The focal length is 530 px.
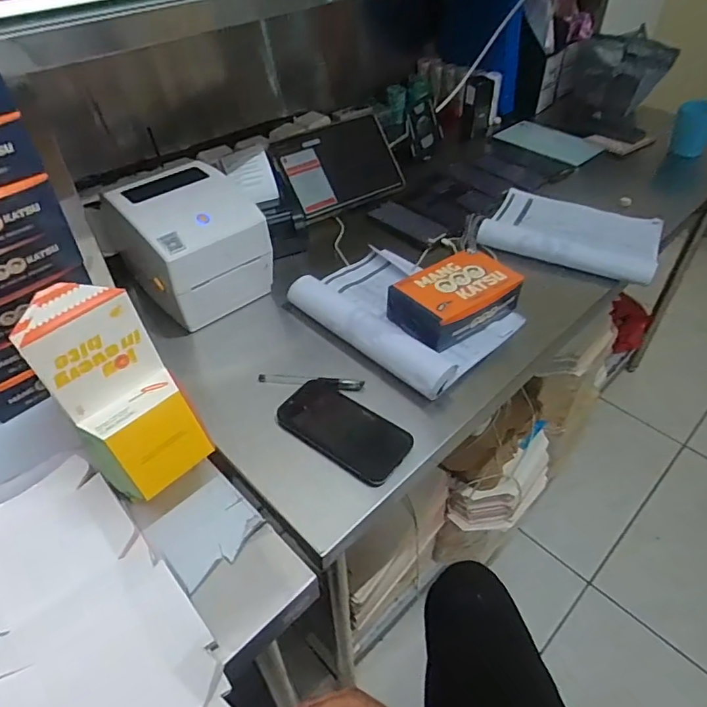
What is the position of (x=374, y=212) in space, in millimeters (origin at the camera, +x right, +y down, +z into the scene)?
(42, -286, 1067)

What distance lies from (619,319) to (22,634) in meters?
1.74

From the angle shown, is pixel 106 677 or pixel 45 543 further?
pixel 45 543

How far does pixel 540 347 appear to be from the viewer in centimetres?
107.6

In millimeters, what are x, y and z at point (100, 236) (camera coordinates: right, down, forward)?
(-427, -197, 888)

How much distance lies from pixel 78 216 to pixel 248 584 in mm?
525

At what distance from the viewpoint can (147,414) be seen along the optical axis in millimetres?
550

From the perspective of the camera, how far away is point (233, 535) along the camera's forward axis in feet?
1.97

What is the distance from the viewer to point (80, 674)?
1.616 feet

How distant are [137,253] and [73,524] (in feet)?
1.30

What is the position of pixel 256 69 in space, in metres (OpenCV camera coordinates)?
(-0.251, -0.736, 1.363)

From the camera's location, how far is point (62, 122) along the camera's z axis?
3.370 ft

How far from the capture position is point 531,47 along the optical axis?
1.43 meters

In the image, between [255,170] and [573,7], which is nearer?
[255,170]

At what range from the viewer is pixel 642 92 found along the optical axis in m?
1.44

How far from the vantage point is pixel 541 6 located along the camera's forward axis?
1.36m

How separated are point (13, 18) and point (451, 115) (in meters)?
1.11

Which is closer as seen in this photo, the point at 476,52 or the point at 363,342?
the point at 363,342

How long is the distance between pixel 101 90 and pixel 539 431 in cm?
115.2

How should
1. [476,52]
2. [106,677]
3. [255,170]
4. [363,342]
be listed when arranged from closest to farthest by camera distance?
[106,677] < [363,342] < [255,170] < [476,52]

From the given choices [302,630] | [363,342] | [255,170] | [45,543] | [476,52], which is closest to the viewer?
[45,543]

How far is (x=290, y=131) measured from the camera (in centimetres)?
120.8

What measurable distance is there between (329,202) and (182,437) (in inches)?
24.88
